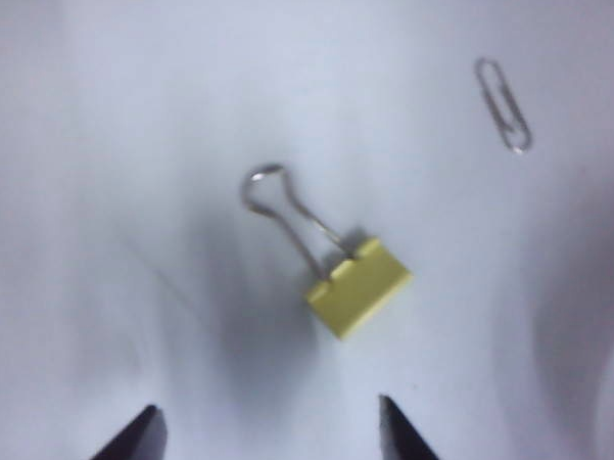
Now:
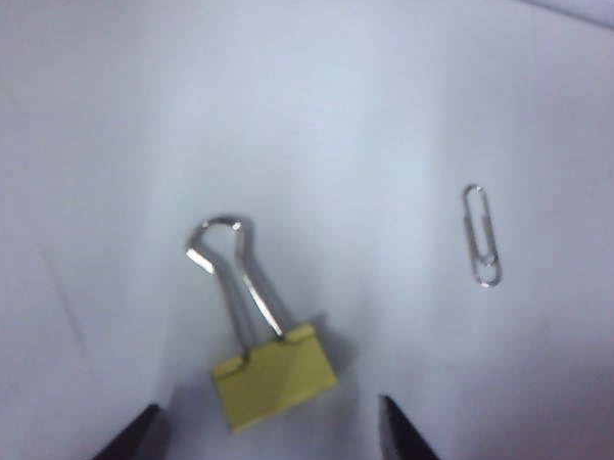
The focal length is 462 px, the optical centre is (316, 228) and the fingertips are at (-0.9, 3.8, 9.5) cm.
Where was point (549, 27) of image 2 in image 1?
out of view
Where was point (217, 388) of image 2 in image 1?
[315, 311]
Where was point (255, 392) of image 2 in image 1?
[347, 305]
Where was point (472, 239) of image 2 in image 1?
[495, 111]
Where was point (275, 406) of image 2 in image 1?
[369, 309]
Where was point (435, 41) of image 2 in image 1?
out of view
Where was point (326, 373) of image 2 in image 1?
[402, 272]
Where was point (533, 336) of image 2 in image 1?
[574, 184]
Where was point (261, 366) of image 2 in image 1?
[345, 283]
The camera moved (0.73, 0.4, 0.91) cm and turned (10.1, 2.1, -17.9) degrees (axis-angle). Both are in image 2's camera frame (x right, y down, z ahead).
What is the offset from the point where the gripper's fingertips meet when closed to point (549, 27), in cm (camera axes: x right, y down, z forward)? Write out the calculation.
Match in image 1: out of view, so can't triangulate
Depth by eye ≈ 14.5 cm
Right of the camera = (x − centre x) × depth / focal length = (549 − 316) × 14.5 / 462 = 7.3 cm
Down from the camera = (y − centre y) × depth / focal length = (27 − 228) × 14.5 / 462 = -6.3 cm
Offset = (right, down, depth) − fingertips = (7.3, -6.3, 14.5) − (-0.9, 3.8, 9.5) = (8.2, -10.1, 5.0) cm
If I closed now, would that point be between the fingertips? no
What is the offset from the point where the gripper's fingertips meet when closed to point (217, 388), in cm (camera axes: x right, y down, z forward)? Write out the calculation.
Match in image 1: (315, 311)
Lens distortion: small
Without the rotation = (315, 311) rotated by (-10.1, -2.1, 17.9) degrees = (258, 390)
Disparity in x = 258 − 217 = 41 px
Pixels from centre = 258 − 316 = -58 px
Depth = (focal length × move right − pixels from centre × move ahead) / disparity = (462 × 0.73 − (-58) × 0.91) / 41 = (337.26 − (-52.78)) / 41 = 390.04 / 41 = 9.5 cm
Right of the camera = (x − centre x) × depth / focal length = (217 − 316) × 9.5 / 462 = -2.0 cm
Down from the camera = (y − centre y) × depth / focal length = (388 − 228) × 9.5 / 462 = 3.3 cm
Offset = (right, down, depth) − fingertips = (-2.0, 3.3, 9.5) − (-0.9, 3.8, 9.5) = (-1.1, -0.5, 0.0) cm
If I closed now, would that point be between the fingertips? yes
